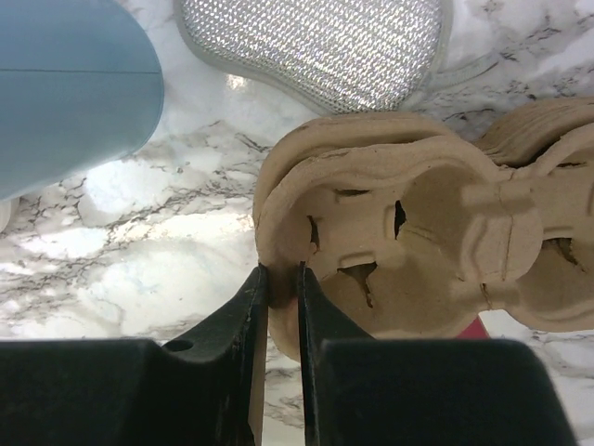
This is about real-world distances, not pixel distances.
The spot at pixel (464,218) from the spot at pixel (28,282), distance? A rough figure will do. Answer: Roughly 34 cm
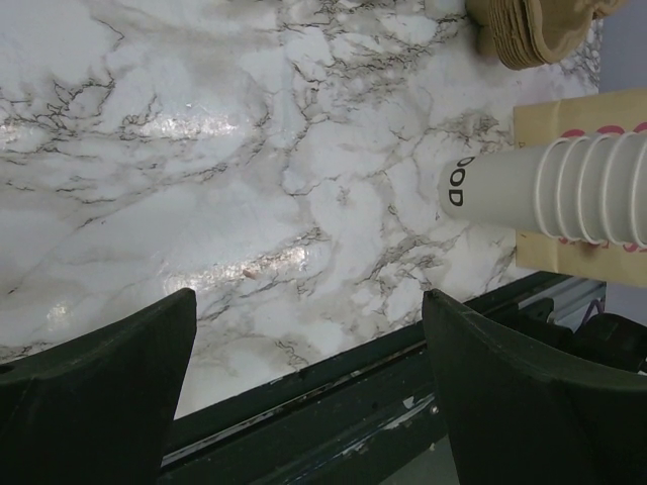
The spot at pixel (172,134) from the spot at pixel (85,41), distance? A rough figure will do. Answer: Roughly 7 cm
